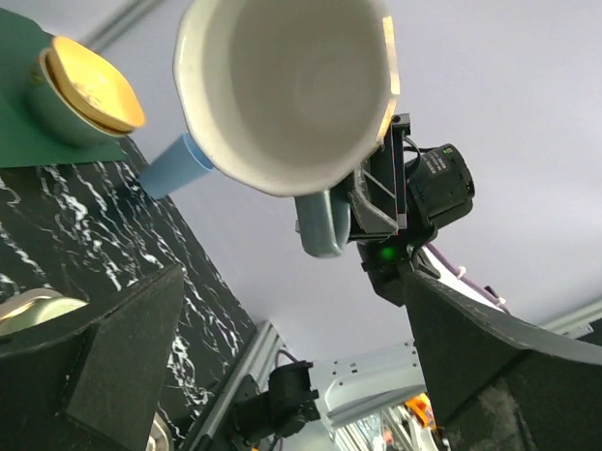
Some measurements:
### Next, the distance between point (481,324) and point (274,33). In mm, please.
127 mm

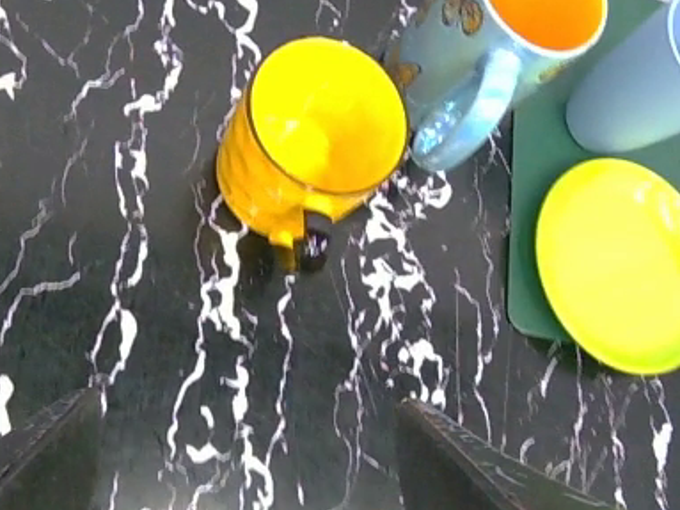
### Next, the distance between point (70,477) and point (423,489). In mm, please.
64 mm

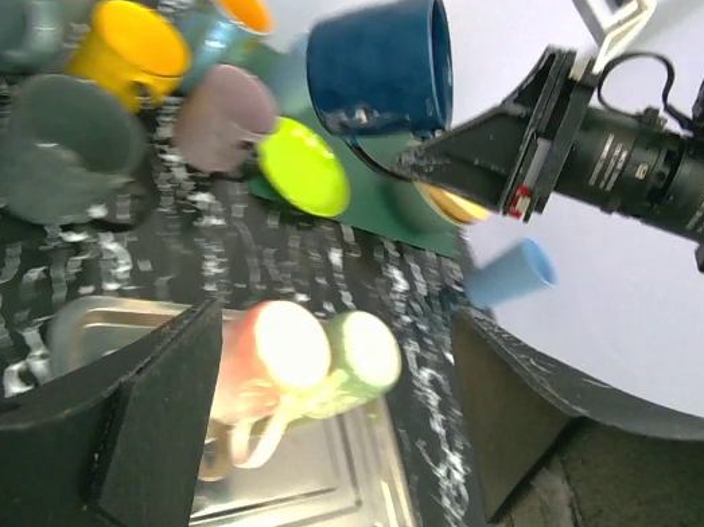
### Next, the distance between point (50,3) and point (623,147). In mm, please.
408 mm

